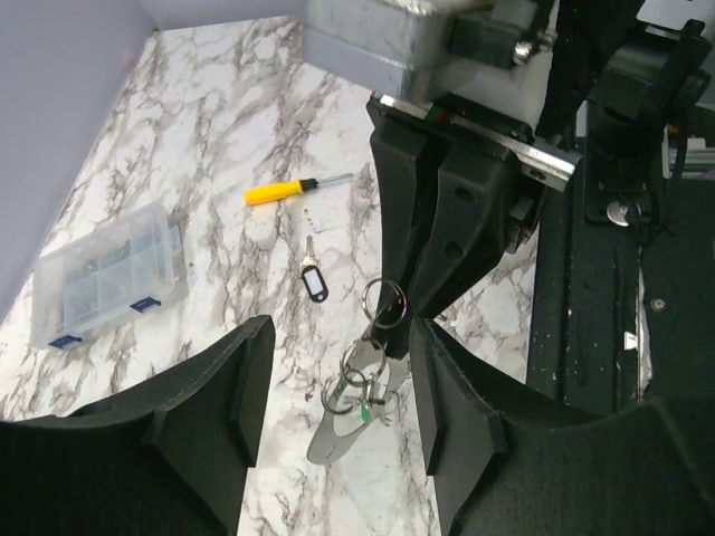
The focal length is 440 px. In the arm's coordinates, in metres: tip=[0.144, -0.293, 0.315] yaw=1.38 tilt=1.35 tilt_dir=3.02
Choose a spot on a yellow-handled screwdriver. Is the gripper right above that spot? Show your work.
Yellow-handled screwdriver: pixel (264, 194)
Where the gripper would land: (447, 432)
Error right in the picture ≈ -0.204 m
Error up in the picture ≈ 0.293 m
Picture right, in the arm's axes = (cos(yaw), sin(yaw)) = (cos(1.38), sin(1.38)) = (0.190, 0.982)
Picture up, in the arm's axes = (-sin(yaw), cos(yaw)) = (-0.982, 0.190)
Move = error right × picture right + error up × picture up = -0.204 × (0.190, 0.982) + 0.293 × (-0.982, 0.190) = (-0.326, -0.145) m
Target = tip + move = (0.144, -0.293) + (-0.326, -0.145) = (-0.182, -0.438) m
Length of the move = √((-0.326)² + (-0.145)²) = 0.357 m
Lined up (within 0.02 m)? 0.357 ≥ 0.02, so no
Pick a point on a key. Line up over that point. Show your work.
Key: pixel (311, 276)
Where the gripper would land: (447, 432)
Error right in the picture ≈ -0.140 m
Error up in the picture ≈ 0.176 m
Picture right, in the arm's axes = (cos(yaw), sin(yaw)) = (cos(1.38), sin(1.38)) = (0.190, 0.982)
Picture up, in the arm's axes = (-sin(yaw), cos(yaw)) = (-0.982, 0.190)
Move = error right × picture right + error up × picture up = -0.140 × (0.190, 0.982) + 0.176 × (-0.982, 0.190) = (-0.199, -0.104) m
Target = tip + move = (0.144, -0.293) + (-0.199, -0.104) = (-0.055, -0.397) m
Length of the move = √((-0.199)² + (-0.104)²) = 0.225 m
Lined up already (within 0.02 m)? 0.225 ≥ 0.02, so no
